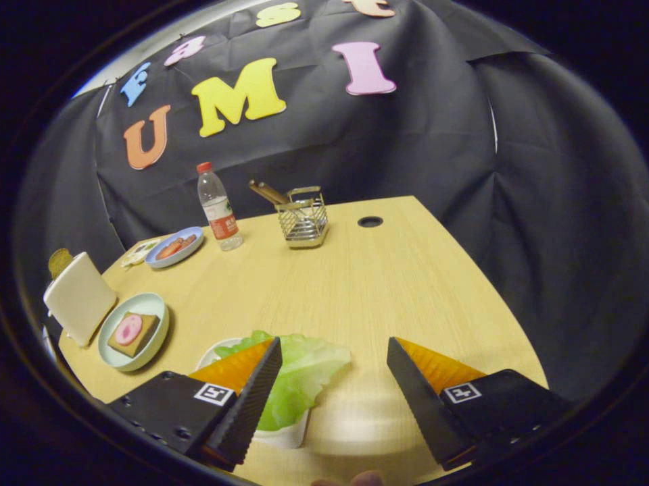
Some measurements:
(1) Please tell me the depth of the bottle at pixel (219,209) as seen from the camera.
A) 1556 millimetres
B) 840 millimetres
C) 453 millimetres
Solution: C) 453 millimetres
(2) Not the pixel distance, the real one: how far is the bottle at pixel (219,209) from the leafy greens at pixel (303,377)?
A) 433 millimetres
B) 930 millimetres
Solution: A) 433 millimetres
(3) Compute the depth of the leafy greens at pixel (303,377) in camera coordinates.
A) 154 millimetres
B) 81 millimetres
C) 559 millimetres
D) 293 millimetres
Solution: A) 154 millimetres
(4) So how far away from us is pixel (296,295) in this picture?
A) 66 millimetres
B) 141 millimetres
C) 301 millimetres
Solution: C) 301 millimetres
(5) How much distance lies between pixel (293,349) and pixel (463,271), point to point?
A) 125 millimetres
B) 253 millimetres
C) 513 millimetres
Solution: B) 253 millimetres
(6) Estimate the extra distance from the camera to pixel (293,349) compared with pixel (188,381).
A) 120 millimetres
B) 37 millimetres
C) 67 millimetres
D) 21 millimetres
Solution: A) 120 millimetres
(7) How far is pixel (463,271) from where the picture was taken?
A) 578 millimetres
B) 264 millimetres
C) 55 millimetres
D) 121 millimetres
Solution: B) 264 millimetres
